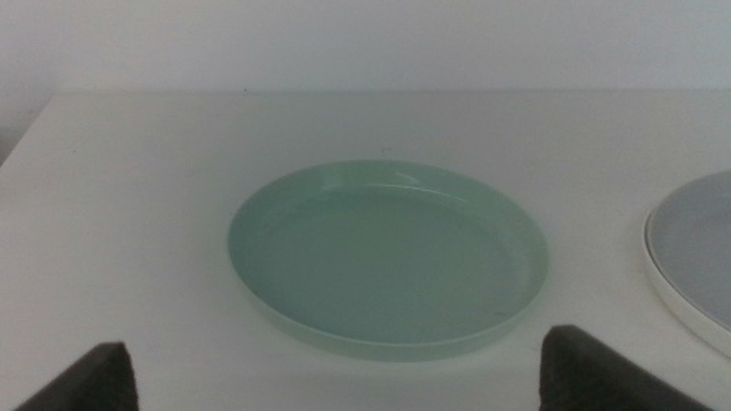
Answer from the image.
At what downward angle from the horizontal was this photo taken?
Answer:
~31 degrees
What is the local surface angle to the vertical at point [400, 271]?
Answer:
~90 degrees
